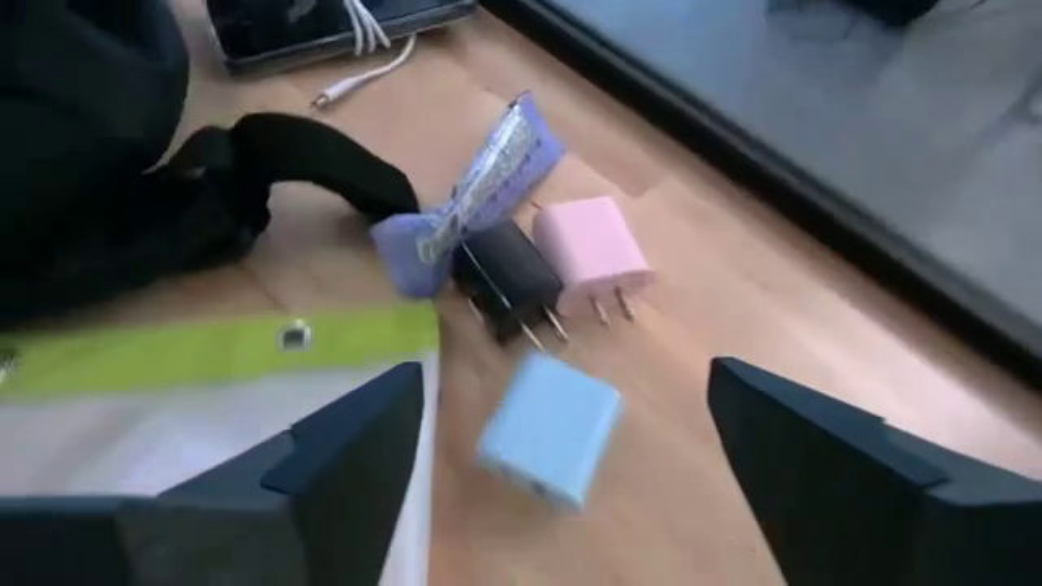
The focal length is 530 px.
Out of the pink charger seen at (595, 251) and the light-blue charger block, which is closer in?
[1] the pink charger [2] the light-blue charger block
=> 2
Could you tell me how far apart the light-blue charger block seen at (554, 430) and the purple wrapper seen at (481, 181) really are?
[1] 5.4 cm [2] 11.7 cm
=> 2
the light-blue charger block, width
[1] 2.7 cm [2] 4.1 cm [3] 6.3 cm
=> 2
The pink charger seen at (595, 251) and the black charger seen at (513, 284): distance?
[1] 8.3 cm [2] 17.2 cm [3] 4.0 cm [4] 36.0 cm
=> 3
